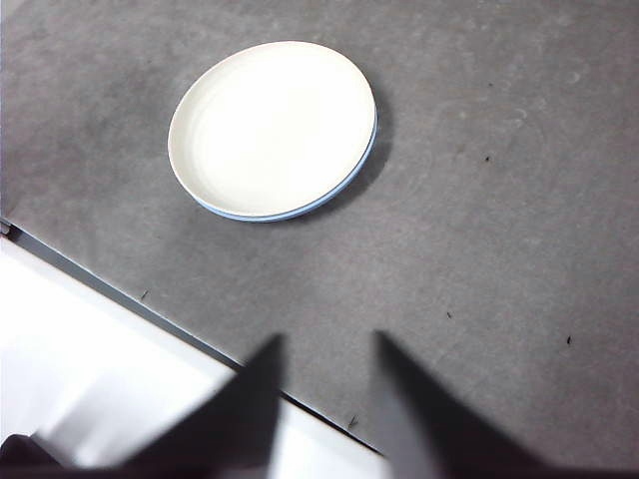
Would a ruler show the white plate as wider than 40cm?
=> no
